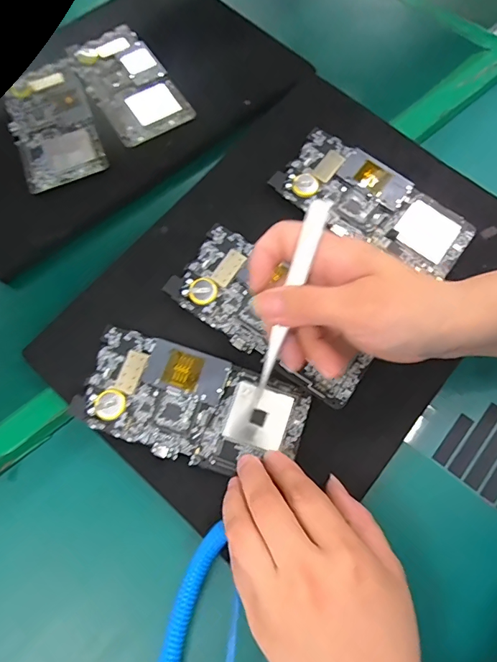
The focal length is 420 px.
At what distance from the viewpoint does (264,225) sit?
342mm

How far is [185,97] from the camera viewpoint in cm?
39.7

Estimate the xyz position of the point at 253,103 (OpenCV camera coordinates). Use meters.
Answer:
(0.005, -0.211, 0.393)

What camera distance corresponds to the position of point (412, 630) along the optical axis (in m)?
0.21

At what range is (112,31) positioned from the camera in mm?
427

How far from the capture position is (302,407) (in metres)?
0.30

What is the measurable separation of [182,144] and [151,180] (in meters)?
0.04

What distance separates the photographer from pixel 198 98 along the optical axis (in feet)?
1.30

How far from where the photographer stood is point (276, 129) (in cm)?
37.6

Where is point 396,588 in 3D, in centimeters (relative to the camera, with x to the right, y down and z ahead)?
(7.6, 13.3, 21.9)

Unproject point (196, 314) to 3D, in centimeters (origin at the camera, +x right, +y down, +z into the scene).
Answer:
(-3.9, -1.3, 31.5)

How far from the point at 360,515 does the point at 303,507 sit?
0.04 meters

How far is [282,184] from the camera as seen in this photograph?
1.133ft

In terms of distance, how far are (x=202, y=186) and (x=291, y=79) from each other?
0.13 m

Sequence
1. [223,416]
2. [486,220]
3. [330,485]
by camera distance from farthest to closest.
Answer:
[486,220] > [223,416] > [330,485]

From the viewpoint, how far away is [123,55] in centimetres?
41.5

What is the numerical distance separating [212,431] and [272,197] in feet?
0.63

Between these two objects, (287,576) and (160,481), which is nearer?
(287,576)

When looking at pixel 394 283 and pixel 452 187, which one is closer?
pixel 394 283

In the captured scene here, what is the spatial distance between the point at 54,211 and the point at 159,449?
0.23 metres

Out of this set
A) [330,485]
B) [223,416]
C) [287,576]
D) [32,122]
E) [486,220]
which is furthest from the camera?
[32,122]

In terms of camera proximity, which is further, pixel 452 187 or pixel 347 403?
pixel 452 187
